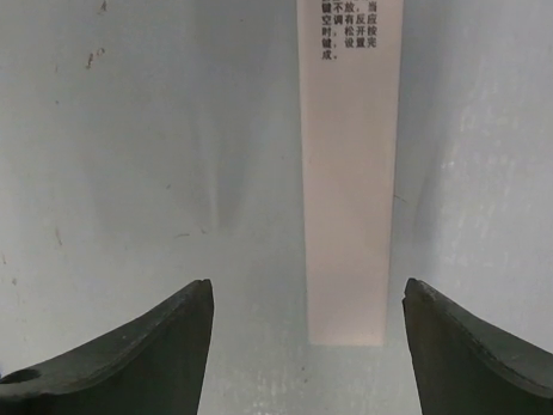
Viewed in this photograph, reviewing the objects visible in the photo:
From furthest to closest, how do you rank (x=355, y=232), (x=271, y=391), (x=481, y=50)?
1. (x=271, y=391)
2. (x=355, y=232)
3. (x=481, y=50)

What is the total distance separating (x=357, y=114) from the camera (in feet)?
0.47

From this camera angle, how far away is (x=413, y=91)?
13.8 cm

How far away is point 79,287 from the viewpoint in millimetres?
181

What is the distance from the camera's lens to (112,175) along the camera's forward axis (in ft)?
0.53

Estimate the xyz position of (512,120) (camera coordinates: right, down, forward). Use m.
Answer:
(0.071, -0.026, 0.137)

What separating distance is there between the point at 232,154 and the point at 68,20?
0.199 feet

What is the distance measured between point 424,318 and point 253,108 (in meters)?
0.08

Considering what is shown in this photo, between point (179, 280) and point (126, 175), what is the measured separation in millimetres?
42

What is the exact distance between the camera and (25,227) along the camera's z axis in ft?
0.57

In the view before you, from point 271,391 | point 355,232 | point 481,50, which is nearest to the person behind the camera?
point 481,50

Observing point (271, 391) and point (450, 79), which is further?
point (271, 391)

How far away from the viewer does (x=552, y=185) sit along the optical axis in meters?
0.14

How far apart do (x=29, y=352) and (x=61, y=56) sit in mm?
121

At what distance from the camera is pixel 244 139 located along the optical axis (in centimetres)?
15.1

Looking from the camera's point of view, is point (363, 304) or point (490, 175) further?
point (363, 304)

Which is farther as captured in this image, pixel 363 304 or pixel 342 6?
pixel 363 304

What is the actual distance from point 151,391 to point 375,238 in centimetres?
9.0

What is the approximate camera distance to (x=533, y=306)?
0.16m

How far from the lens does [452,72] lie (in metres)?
0.14

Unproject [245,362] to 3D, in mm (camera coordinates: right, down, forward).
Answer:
(-12, 62, 184)

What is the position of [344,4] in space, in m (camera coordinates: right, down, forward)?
(0.019, -0.056, 0.132)

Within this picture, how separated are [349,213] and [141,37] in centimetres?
8.3
